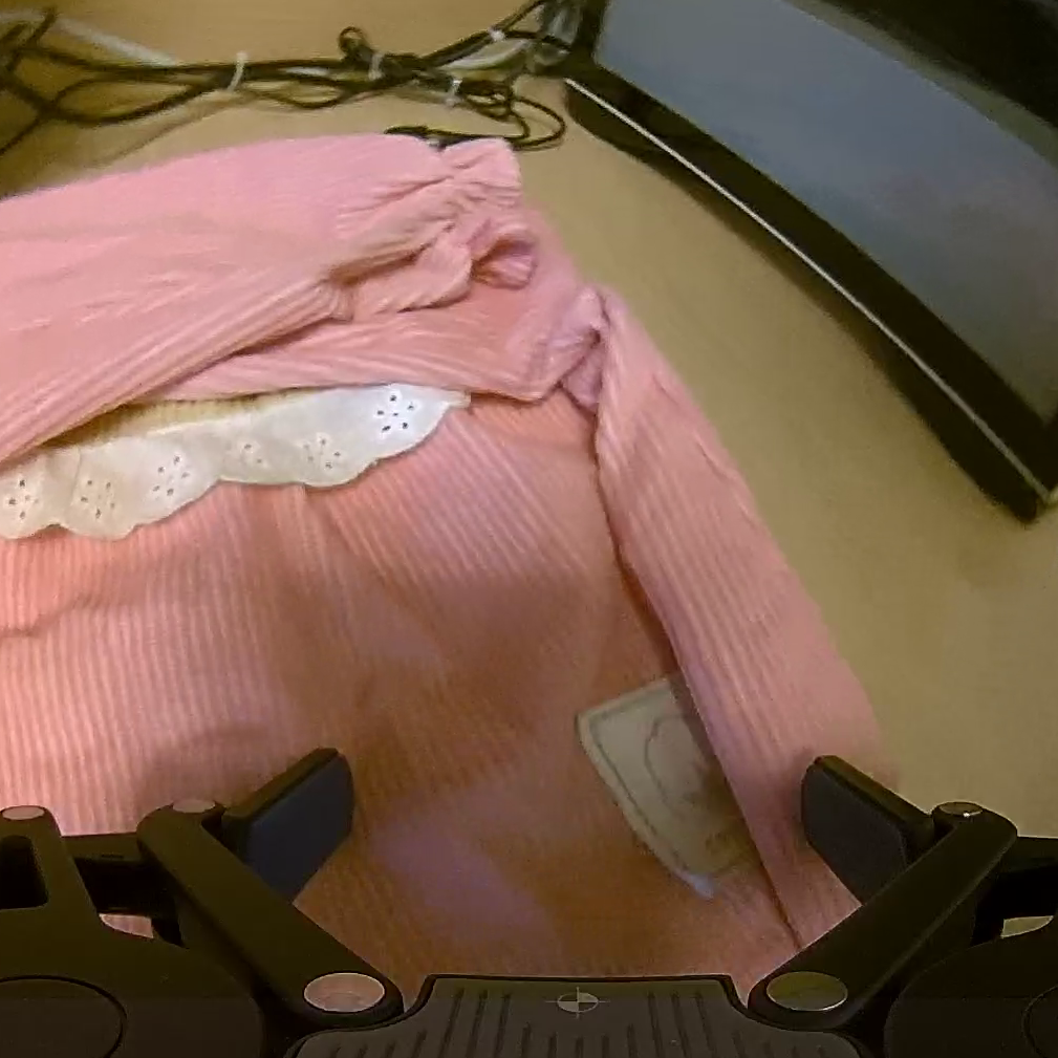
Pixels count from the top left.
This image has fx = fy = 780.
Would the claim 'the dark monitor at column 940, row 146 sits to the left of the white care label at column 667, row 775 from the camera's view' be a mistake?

yes

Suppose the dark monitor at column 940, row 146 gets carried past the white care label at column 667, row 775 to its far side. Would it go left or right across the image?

left

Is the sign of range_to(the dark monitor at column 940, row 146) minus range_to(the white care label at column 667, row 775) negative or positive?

positive

